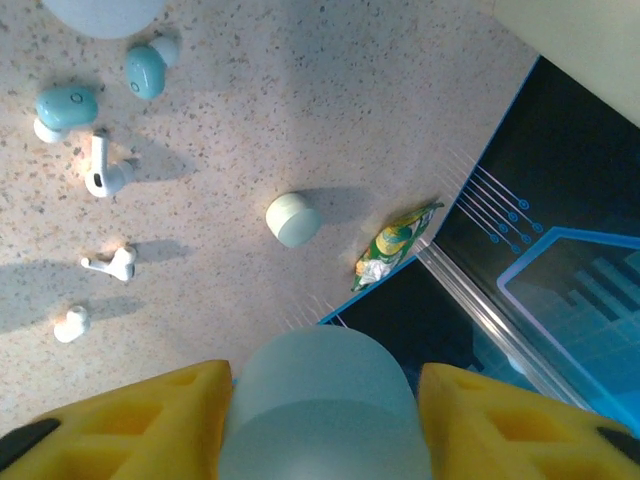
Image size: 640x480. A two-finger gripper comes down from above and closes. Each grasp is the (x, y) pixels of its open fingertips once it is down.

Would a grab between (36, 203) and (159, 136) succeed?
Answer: Yes

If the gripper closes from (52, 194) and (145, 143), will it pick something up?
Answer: Yes

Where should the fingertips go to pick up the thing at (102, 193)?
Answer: [[38, 200], [159, 139]]

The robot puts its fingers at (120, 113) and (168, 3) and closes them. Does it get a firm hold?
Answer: Yes

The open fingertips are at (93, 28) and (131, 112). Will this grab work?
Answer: No

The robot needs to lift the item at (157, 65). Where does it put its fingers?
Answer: [[132, 15], [163, 99]]

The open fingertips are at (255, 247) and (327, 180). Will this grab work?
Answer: Yes

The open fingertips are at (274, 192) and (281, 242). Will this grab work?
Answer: Yes

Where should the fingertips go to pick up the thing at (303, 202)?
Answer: [[262, 236], [316, 189]]

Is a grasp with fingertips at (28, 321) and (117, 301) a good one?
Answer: No

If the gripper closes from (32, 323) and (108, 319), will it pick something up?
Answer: Yes

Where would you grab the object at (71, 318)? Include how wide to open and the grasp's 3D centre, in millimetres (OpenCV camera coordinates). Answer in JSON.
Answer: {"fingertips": [[44, 323], [101, 319]], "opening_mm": 40, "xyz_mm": [-173, 58, 272]}

